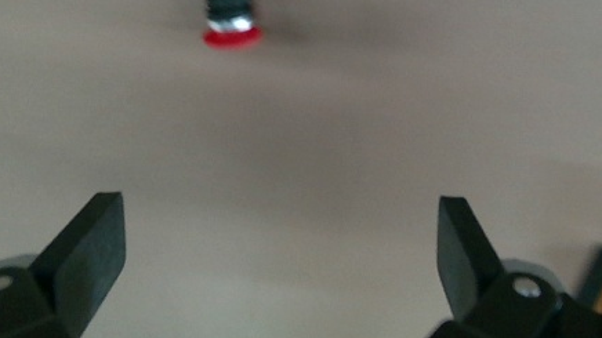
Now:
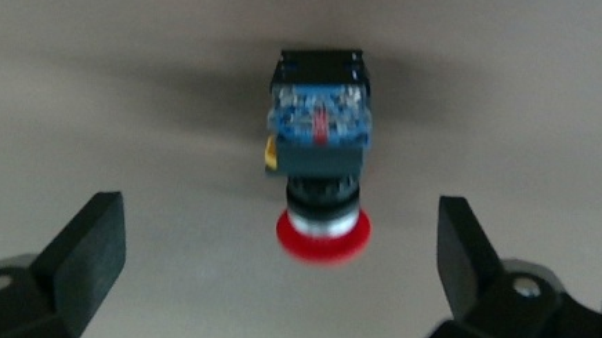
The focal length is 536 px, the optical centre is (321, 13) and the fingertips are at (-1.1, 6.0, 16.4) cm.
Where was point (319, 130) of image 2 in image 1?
out of view
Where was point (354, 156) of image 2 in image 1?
out of view
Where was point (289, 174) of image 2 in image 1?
out of view
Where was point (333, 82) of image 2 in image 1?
out of view
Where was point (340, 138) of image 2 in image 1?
out of view
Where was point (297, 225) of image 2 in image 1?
[214, 27]
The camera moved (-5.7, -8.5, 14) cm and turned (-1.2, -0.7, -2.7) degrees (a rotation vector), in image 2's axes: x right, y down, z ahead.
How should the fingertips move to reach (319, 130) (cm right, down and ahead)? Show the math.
Match in image 1: out of view, so can't triangulate
Estimated depth ≈ 19.1 cm
Right of the camera = (x - centre x) · depth / focal length = (319 - 321) · 19.1 / 536 = -0.1 cm
Down from the camera = (y - centre y) · depth / focal length = (130 - 13) · 19.1 / 536 = 4.2 cm
From the fingertips = (right, down, depth) - fingertips = (-0.1, 4.2, 19.1) - (-1.1, 6.0, 16.4) = (1.0, -1.8, 2.7) cm
Between the fingers? no
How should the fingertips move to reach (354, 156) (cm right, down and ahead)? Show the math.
Match in image 1: out of view, so can't triangulate
Estimated depth ≈ 19.5 cm
Right of the camera = (x - centre x) · depth / focal length = (354 - 321) · 19.5 / 536 = 1.2 cm
Down from the camera = (y - centre y) · depth / focal length = (156 - 13) · 19.5 / 536 = 5.2 cm
From the fingertips = (right, down, depth) - fingertips = (1.2, 5.2, 19.5) - (-1.1, 6.0, 16.4) = (2.3, -0.8, 3.1) cm
Between the fingers? no
